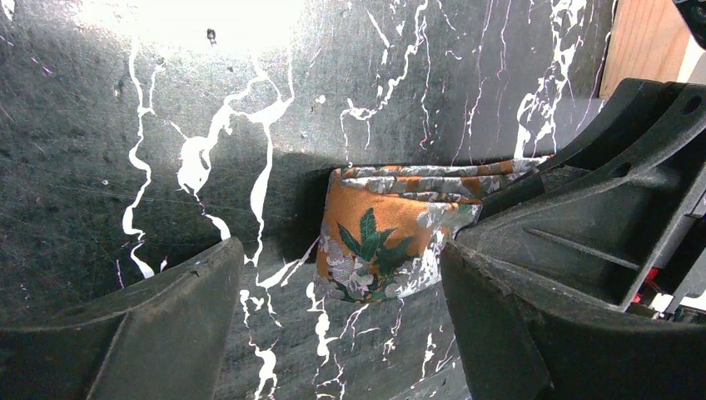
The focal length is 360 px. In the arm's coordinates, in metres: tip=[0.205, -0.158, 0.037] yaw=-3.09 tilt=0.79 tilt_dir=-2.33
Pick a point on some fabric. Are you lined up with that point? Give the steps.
Fabric: pixel (400, 208)
Going straight down, the gripper lands at: (340, 246)
Offset right in the image ≈ 0.021 m
Offset up in the image ≈ 0.016 m
Image right, in the arm's axes = (cos(yaw), sin(yaw)) = (cos(-3.09), sin(-3.09)) = (-0.999, -0.052)
Image up, in the arm's axes = (-sin(yaw), cos(yaw)) = (0.052, -0.999)
Move = offset right × image right + offset up × image up = 0.021 × (-0.999, -0.052) + 0.016 × (0.052, -0.999) = (-0.020, -0.017) m
New position = tip + move = (0.205, -0.158) + (-0.020, -0.017) = (0.185, -0.175) m
Distance to move = √((-0.020)² + (-0.017)²) = 0.026 m
Lined up (within 0.02 m)? 0.026 ≥ 0.02, so no
